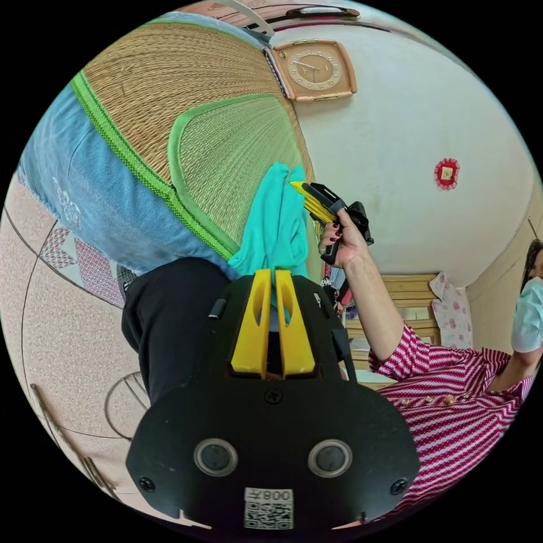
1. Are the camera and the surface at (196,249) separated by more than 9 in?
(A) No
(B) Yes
(A)
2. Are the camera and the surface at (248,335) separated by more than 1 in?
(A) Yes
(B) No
(A)
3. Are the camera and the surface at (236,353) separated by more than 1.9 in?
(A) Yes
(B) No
(A)
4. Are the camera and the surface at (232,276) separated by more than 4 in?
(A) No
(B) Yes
(B)
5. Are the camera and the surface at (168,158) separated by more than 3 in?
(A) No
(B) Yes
(B)
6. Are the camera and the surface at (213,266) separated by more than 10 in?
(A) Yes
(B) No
(B)
